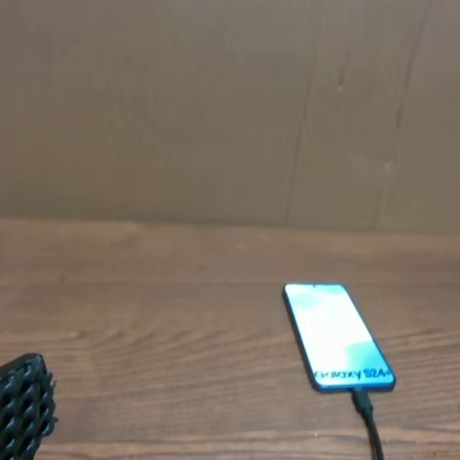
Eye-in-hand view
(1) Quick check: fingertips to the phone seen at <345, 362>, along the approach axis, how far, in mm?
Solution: about 217mm
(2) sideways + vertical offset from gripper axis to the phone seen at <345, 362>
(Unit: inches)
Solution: 3.3in right / 8.0in down
